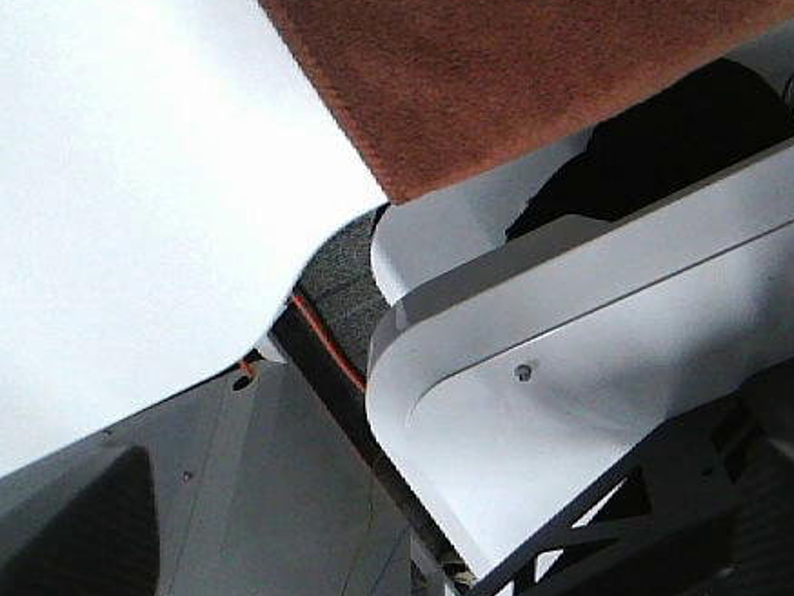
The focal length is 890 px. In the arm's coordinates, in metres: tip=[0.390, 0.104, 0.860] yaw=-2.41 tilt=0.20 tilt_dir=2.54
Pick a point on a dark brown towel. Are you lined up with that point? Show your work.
Dark brown towel: pixel (473, 19)
Where the gripper would land: (419, 136)
Error right in the picture ~ 0.013 m
Error up in the picture ~ 0.029 m
Picture right, in the arm's axes = (cos(yaw), sin(yaw)) = (cos(-2.41), sin(-2.41)) = (-0.744, -0.668)
Picture up, in the arm's axes = (-sin(yaw), cos(yaw)) = (0.668, -0.744)
Move = error right * picture right + error up * picture up = 0.013 * (-0.744, -0.668) + 0.029 * (0.668, -0.744) = (0.010, -0.030) m
Target = tip + move = (0.390, 0.104) + (0.010, -0.030) = (0.400, 0.074) m
Distance to move = sqrt(0.010**2 + (-0.030)**2) = 0.032 m
Lined up (within 0.02 m)? 0.032 >= 0.02, so no
